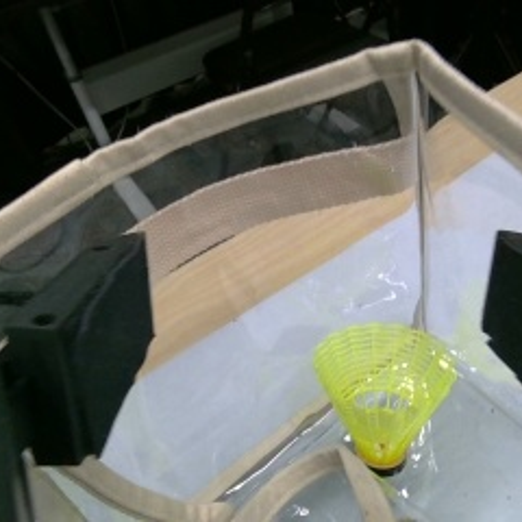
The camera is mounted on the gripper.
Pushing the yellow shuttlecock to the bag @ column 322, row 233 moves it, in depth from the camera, farther
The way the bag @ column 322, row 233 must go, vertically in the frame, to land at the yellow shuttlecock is down.
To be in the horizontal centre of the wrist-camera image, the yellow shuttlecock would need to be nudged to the left.
